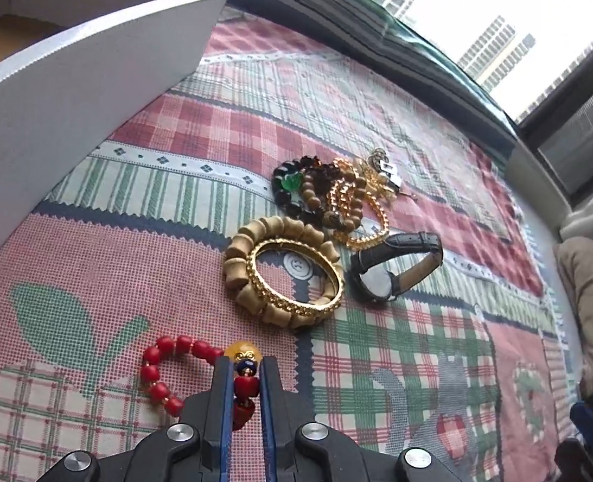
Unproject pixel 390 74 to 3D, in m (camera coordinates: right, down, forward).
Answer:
(0.215, -0.365, 0.650)

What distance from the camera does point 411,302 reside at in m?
0.297

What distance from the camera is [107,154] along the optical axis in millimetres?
215

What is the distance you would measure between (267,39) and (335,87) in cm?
14.3

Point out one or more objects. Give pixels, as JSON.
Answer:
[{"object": "wooden bead bracelet", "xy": [246, 259]}, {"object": "gold bangle", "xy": [300, 280]}, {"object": "patchwork quilt", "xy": [382, 356]}, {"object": "big yellow bead", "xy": [243, 352]}, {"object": "black-strapped watch", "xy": [398, 264]}, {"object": "red bead bracelet", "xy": [173, 362]}]

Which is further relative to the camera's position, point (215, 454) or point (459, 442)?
point (459, 442)

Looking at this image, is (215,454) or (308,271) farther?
(308,271)

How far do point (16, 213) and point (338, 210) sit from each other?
0.757 ft

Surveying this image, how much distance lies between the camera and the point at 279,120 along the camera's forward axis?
0.354m

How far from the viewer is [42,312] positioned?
0.138m

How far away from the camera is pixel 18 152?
11.8 centimetres

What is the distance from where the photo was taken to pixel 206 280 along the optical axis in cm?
20.2

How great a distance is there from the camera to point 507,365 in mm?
349

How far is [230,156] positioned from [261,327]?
15.7 centimetres

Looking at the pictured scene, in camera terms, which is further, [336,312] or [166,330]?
[336,312]

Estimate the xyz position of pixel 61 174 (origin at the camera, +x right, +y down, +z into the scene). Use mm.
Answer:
(-148, -48, 175)

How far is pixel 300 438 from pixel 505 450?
0.361 m

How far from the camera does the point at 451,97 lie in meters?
0.703
